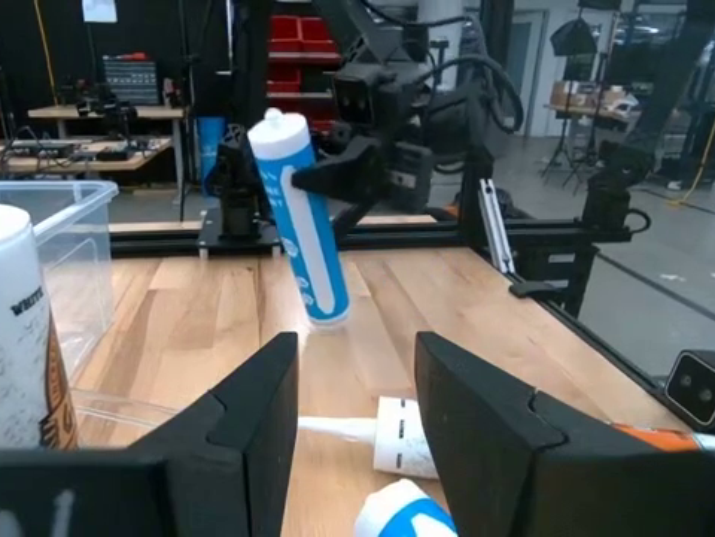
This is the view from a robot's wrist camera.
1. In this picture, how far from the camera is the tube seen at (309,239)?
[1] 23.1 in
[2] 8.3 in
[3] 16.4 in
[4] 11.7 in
3
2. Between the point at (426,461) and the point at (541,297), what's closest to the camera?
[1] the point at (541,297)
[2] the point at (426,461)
2
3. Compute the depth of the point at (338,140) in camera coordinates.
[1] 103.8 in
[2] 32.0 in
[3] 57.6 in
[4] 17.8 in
4
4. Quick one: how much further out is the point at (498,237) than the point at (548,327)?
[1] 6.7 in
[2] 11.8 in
1
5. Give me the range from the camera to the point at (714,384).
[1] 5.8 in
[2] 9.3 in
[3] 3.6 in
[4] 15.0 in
4
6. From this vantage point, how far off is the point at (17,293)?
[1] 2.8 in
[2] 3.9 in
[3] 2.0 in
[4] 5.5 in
2
